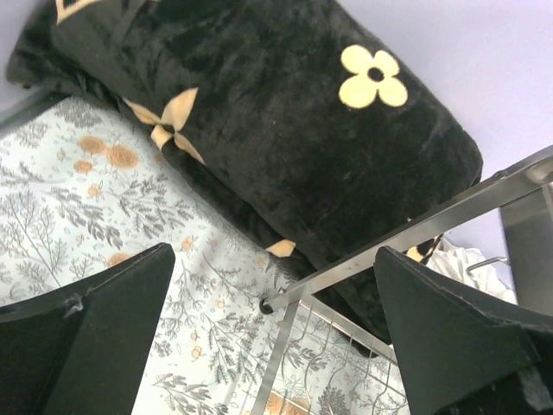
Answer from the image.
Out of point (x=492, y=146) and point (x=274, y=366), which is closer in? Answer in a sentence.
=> Of point (x=492, y=146) and point (x=274, y=366), nearest the camera position is point (x=274, y=366).
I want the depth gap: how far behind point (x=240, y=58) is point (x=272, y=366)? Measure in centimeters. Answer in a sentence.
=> Measured from the camera, point (x=272, y=366) sits behind point (x=240, y=58) by 6.9 centimeters.
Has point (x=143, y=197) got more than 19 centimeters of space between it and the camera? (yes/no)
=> Yes
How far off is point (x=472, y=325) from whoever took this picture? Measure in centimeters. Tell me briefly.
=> Looking through the camera, point (x=472, y=325) is about 7.6 centimeters away.
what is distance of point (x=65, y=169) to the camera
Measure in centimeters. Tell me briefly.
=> The picture puts point (x=65, y=169) at a depth of 43.1 centimeters.
